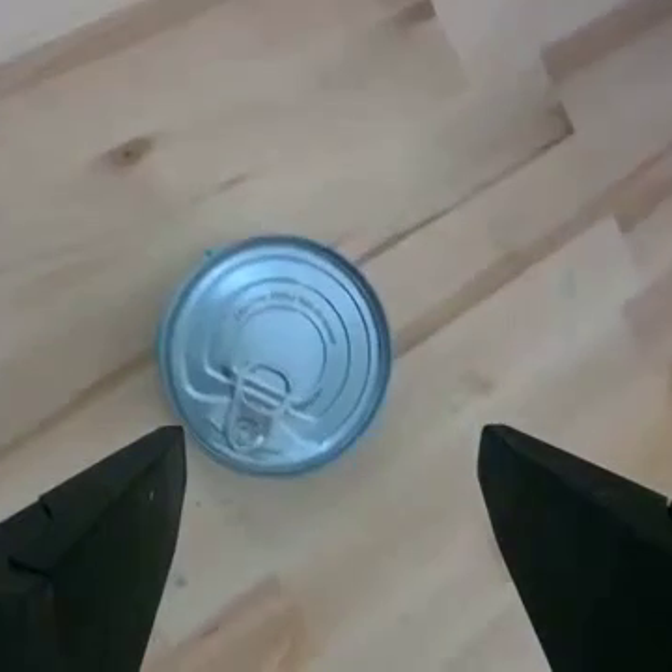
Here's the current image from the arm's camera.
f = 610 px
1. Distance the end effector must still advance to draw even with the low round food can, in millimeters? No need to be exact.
Looks like 105 mm.
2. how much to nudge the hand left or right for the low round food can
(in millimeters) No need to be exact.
That's 13 mm to the left.
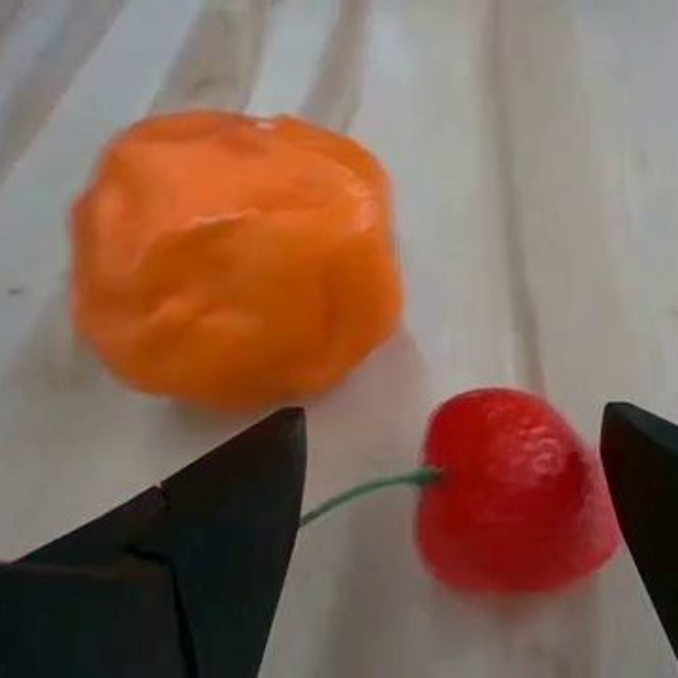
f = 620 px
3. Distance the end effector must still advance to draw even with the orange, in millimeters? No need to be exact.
Looks like 17 mm.
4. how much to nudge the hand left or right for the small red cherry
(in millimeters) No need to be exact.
That's 8 mm to the right.
